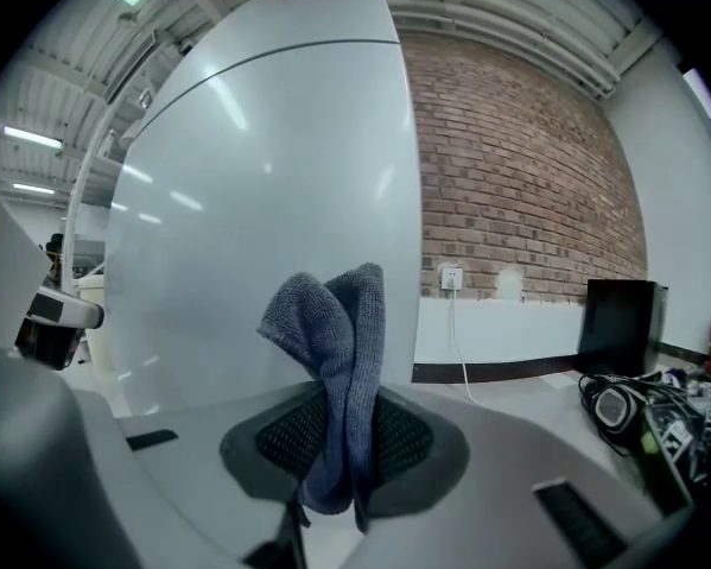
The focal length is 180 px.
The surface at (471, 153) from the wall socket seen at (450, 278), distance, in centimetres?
My estimate is 61.2 cm.
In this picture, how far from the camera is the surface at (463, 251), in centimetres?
Estimated at 67.6 cm.
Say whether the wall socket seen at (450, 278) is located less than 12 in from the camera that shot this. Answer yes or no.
No
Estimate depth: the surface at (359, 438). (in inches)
I'd say 2.8 in.
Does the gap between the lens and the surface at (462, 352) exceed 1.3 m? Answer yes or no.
No
